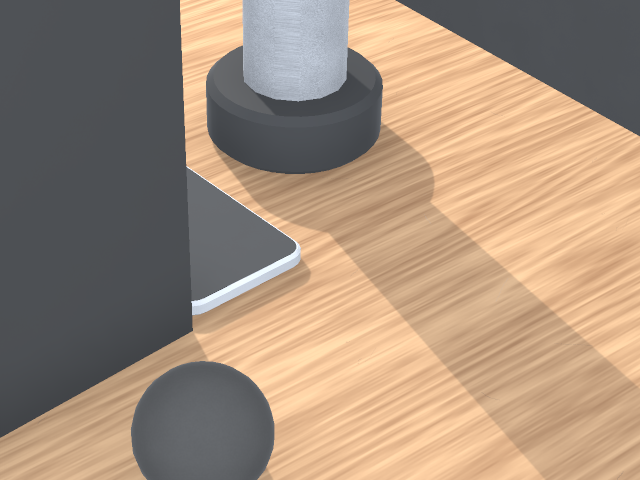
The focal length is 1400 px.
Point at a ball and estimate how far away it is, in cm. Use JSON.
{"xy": [202, 425], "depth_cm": 51.3}
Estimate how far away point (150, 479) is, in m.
0.53
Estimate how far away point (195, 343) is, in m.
0.62
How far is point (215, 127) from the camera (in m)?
0.74
